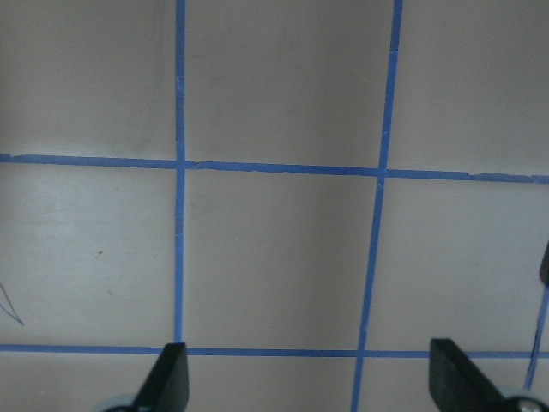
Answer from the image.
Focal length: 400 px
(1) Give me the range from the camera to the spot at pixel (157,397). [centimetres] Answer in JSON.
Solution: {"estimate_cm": 11.1}
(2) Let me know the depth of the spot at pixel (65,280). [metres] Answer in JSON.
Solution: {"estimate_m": 0.482}
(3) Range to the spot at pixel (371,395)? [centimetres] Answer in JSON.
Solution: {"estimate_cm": 53.8}
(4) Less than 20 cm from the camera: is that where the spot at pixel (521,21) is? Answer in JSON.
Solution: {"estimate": false}
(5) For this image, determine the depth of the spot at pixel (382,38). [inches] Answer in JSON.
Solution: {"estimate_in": 17.5}
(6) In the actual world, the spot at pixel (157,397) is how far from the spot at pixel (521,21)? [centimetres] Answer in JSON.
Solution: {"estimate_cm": 53.1}
